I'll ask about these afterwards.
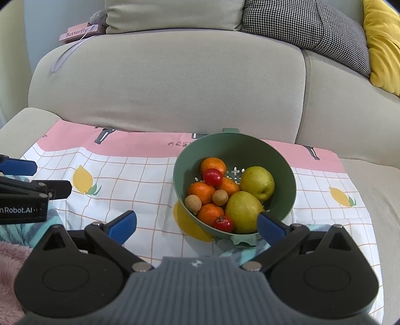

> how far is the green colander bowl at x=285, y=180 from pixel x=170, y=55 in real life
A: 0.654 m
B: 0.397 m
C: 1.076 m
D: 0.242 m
B: 0.397 m
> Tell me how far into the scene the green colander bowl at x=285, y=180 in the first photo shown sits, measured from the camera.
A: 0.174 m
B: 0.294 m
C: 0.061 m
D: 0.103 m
B: 0.294 m
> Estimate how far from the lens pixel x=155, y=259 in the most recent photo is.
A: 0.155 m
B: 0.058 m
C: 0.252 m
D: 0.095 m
C: 0.252 m
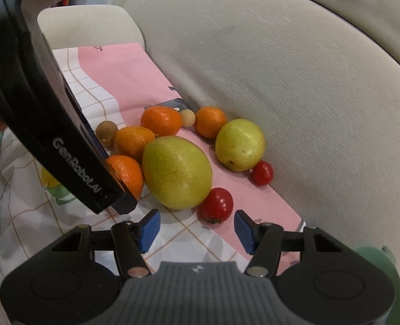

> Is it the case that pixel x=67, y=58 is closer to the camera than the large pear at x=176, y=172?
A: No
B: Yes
A: No
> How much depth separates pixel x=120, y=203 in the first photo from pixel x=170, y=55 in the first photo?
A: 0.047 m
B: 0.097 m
B: 0.097 m
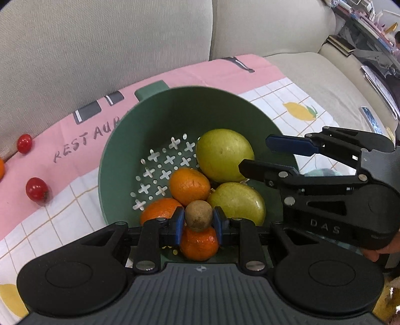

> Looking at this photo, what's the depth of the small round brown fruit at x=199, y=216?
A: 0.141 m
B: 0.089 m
A: 0.141 m
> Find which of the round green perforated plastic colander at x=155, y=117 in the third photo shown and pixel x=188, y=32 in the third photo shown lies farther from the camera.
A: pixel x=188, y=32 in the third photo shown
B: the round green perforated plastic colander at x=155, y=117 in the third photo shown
A: pixel x=188, y=32 in the third photo shown
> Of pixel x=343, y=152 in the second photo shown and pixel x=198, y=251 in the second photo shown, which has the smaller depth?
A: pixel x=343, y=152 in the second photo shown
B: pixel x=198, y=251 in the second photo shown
B: pixel x=198, y=251 in the second photo shown
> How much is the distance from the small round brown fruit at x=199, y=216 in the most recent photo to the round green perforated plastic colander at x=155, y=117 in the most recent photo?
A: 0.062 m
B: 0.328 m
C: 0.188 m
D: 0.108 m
D: 0.108 m
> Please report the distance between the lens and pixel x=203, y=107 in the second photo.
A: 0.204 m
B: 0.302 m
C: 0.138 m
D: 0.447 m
B: 0.302 m
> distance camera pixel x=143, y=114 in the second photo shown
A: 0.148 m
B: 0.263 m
B: 0.263 m
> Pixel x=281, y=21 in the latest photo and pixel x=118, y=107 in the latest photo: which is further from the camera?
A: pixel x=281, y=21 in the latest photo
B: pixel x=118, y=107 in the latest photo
A: pixel x=281, y=21 in the latest photo
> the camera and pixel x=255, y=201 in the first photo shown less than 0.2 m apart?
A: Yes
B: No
B: No
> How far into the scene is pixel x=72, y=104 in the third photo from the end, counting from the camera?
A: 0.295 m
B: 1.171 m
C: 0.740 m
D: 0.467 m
D: 0.467 m
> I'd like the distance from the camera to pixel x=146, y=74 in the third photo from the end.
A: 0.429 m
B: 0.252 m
A: 0.429 m
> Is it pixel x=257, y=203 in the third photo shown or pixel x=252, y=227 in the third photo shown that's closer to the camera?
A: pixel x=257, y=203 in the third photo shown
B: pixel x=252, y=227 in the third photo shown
B: pixel x=252, y=227 in the third photo shown
